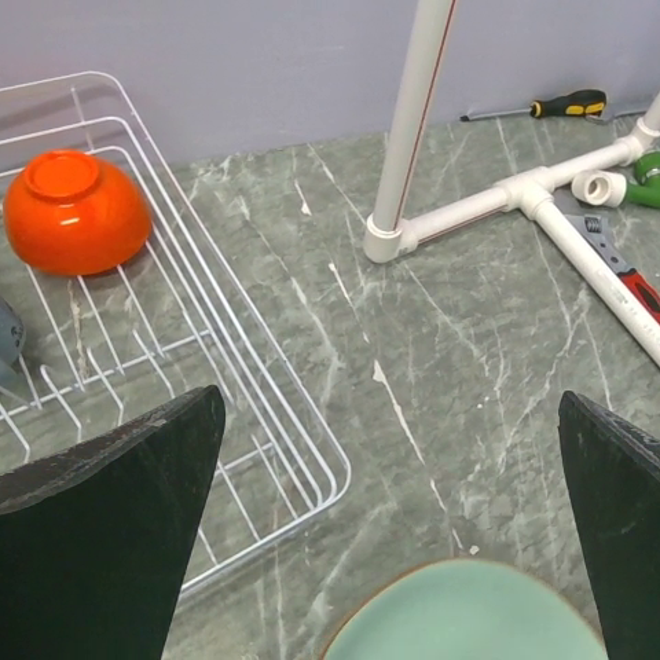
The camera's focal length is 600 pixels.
After mirroring the image top-to-bottom, is the dish rack located at column 146, row 330 on the right or left side?

left

Right or left: which direction should I push the dish rack located at column 146, row 330 to close its gap with the photo's centre line?

right

Would the pale green round plate located at column 469, row 611 appear on the left or right if this photo were shown mirrored?

left

